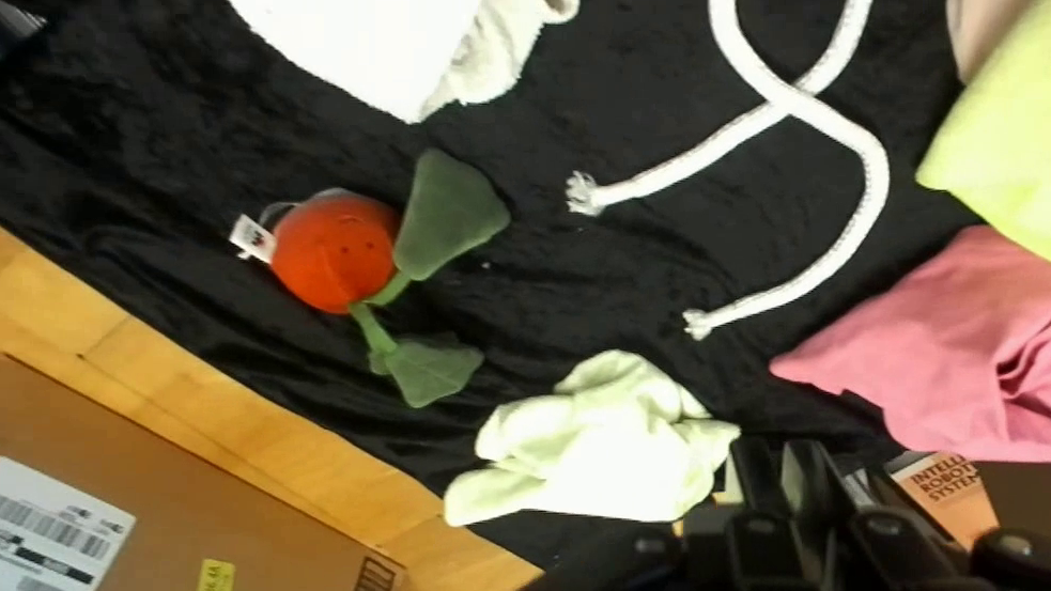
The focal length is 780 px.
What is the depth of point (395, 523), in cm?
77.3
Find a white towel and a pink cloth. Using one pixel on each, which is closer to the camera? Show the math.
White towel: pixel (415, 53), depth ≈ 42.4 cm
Pink cloth: pixel (986, 358), depth ≈ 48.2 cm
Comparison: 42.4 < 48.2
Closer to the camera: white towel
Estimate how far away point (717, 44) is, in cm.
44.5
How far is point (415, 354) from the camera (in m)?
0.528
